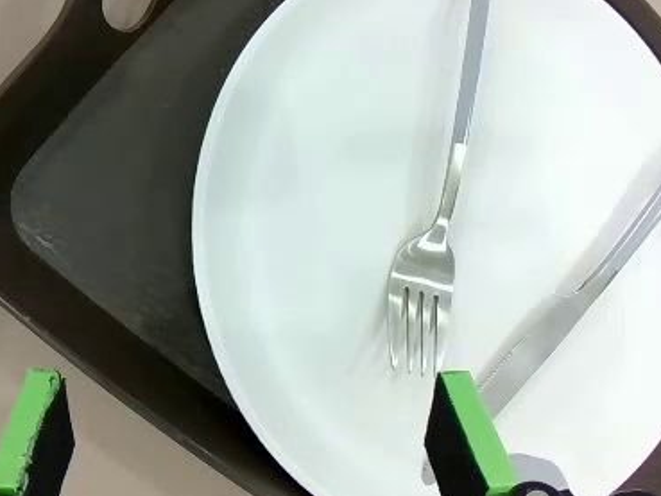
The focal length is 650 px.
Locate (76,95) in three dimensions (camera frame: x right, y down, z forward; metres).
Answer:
(-0.096, -0.057, 0.227)

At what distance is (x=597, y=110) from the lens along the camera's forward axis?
278 mm

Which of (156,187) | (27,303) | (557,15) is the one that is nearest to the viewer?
(27,303)

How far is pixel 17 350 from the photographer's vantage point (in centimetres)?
21.9

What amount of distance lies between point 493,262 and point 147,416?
0.147 m

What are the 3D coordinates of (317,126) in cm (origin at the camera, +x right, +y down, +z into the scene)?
(-0.4, -4.5, 23.6)

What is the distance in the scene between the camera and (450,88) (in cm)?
25.6

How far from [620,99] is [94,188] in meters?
0.237

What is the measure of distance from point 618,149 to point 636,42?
5.5 centimetres

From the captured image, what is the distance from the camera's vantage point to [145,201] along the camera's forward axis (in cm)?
23.5

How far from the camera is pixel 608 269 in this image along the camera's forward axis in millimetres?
270

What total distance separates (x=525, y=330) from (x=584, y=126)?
0.314 ft

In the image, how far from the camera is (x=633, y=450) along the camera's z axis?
0.884ft

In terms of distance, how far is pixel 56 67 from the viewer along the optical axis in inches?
8.46

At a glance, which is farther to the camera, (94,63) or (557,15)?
(557,15)

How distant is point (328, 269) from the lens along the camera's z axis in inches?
9.32

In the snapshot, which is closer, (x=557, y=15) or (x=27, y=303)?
(x=27, y=303)

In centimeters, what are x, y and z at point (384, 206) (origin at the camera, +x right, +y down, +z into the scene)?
(2.1, -1.5, 24.6)

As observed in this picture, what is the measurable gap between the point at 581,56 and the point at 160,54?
0.611 ft

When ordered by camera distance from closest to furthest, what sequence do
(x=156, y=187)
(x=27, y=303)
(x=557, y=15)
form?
(x=27, y=303)
(x=156, y=187)
(x=557, y=15)

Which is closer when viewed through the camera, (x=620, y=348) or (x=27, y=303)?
(x=27, y=303)

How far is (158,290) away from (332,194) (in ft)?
0.242

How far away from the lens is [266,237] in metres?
0.227
